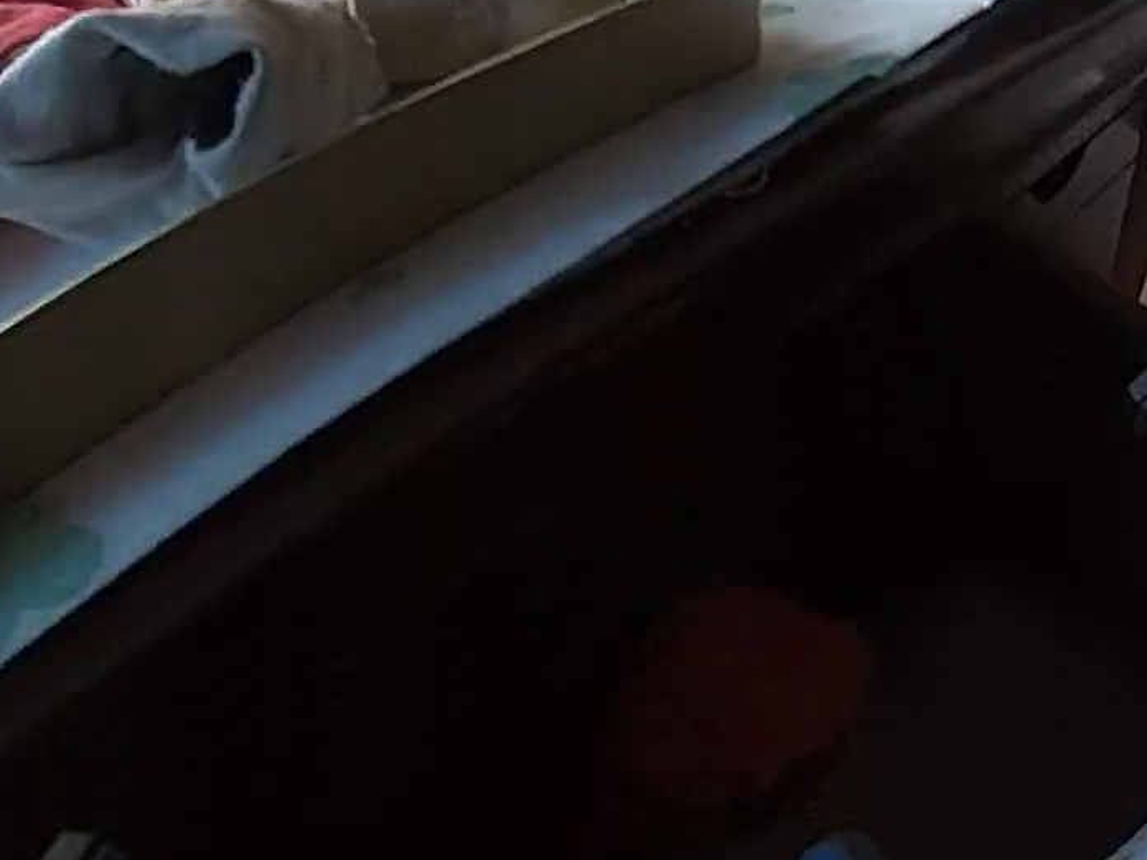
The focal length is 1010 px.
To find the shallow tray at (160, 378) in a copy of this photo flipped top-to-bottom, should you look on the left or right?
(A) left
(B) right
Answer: A
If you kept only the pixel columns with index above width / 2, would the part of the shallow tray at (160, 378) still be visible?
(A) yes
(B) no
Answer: B
